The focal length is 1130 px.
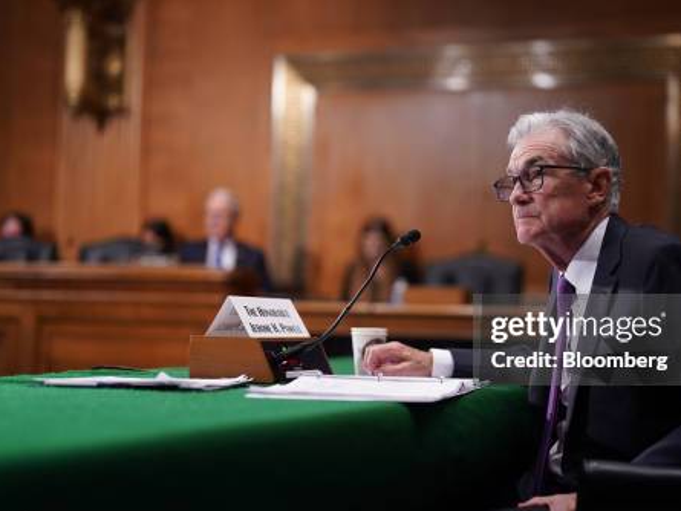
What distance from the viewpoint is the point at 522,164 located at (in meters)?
2.06

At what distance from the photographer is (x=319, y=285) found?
299 inches

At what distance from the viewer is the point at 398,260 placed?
7.09m

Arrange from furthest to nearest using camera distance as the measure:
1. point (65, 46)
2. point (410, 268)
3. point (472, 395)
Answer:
point (65, 46)
point (410, 268)
point (472, 395)

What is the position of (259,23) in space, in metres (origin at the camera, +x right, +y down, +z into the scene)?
(-0.56, -1.60, 7.79)

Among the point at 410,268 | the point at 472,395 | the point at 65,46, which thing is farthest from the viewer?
the point at 65,46

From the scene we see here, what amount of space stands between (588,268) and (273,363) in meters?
0.59

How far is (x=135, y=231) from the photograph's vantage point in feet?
26.3

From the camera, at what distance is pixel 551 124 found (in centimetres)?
209

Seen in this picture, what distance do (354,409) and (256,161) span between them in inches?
248

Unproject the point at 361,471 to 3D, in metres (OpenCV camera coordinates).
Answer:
(0.03, 0.29, 1.52)

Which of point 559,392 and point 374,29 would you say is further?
point 374,29

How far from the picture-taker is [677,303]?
68.7 inches

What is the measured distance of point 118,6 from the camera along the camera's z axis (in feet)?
26.7

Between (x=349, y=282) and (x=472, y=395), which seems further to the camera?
(x=349, y=282)

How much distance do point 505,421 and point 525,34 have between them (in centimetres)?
543

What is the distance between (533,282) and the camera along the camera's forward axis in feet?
23.1

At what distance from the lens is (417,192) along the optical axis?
7.38m

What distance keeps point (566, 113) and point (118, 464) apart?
4.17 feet

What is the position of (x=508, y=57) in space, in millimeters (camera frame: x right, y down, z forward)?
(1078, -1270, 7166)

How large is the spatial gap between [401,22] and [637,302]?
5904mm

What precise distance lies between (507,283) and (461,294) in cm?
92
